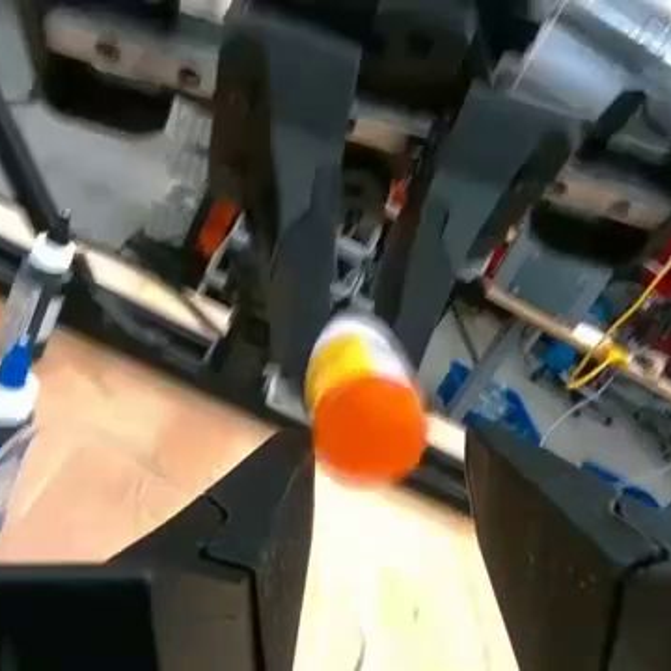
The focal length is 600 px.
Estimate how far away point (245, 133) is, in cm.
14.5
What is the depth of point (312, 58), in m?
0.131
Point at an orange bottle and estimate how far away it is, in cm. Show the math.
Position in the image: (360, 383)
Edges: (308, 408), (417, 388)
Apparent size = √((417 − 308)² + (408 − 388)²) = 111 px
Real size ≈ 1.7 cm
Depth = focal length × real size ÷ apparent size = 600 × 1.7 ÷ 111 = 9.2 cm
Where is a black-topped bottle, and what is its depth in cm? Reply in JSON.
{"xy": [41, 276], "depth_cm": 42.0}
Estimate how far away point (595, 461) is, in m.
3.142
